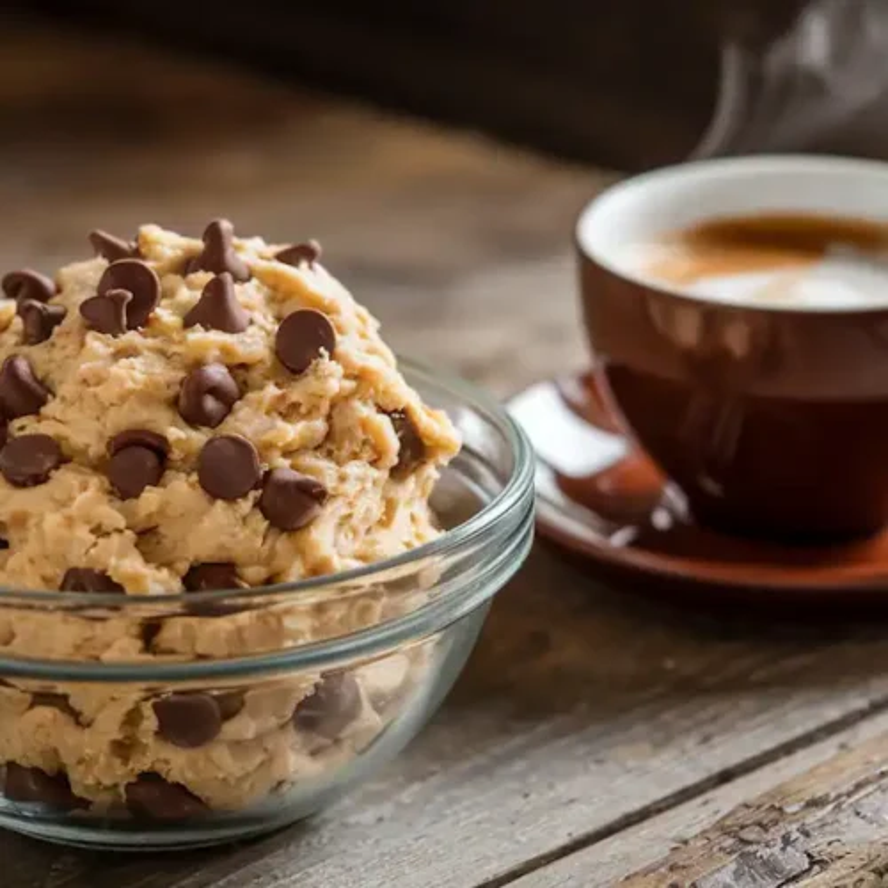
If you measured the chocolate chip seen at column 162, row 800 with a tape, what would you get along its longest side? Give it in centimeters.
1.3
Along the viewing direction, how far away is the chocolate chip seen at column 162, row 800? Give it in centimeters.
39.3
